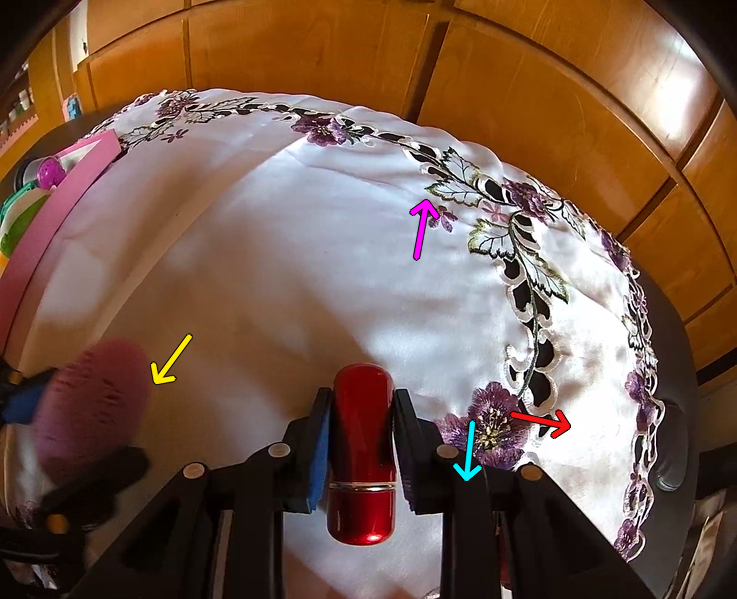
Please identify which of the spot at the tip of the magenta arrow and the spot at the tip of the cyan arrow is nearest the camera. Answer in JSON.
{"estimate": "spot at the tip of the cyan arrow"}
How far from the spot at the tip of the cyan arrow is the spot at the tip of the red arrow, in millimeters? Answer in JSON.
{"estimate_mm": 119}
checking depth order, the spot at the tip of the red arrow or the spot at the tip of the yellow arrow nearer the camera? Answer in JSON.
{"estimate": "spot at the tip of the yellow arrow"}
